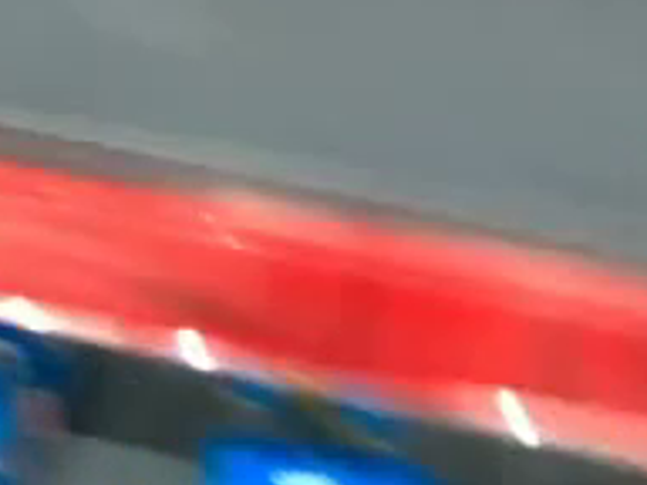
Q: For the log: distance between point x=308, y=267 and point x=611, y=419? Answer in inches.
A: 2.8
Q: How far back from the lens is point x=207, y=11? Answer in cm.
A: 26.1
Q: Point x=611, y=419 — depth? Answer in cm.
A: 24.5
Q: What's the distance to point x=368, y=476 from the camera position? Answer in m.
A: 0.442
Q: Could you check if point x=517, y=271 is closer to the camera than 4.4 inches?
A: No.
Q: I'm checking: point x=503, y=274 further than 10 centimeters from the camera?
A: Yes.
